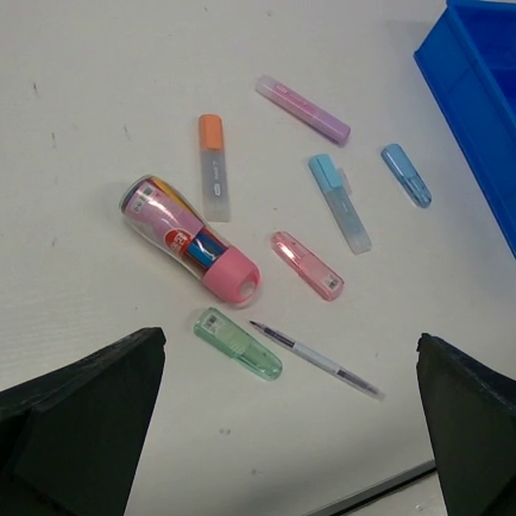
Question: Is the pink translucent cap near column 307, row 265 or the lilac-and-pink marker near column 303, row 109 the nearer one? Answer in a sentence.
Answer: Comparing the pink translucent cap near column 307, row 265 with the lilac-and-pink marker near column 303, row 109, the nearer to the camera is the pink translucent cap.

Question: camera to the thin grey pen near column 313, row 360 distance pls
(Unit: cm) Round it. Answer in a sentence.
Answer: The thin grey pen near column 313, row 360 lies at roughly 43 cm from the camera.

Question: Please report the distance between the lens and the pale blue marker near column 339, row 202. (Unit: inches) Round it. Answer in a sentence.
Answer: Relative to the camera, the pale blue marker near column 339, row 202 sits at a depth of 19 in.

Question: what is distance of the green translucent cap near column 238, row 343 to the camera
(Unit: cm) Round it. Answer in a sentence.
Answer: Measured from the camera, the green translucent cap near column 238, row 343 is 40 cm away.

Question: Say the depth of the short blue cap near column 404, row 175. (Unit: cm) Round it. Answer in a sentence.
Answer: The estimated depth of the short blue cap near column 404, row 175 from the camera is 55 cm.

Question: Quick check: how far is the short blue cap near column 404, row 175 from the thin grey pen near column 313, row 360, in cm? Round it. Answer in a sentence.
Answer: Between the short blue cap near column 404, row 175 and the thin grey pen near column 313, row 360, the distance is 25 cm.

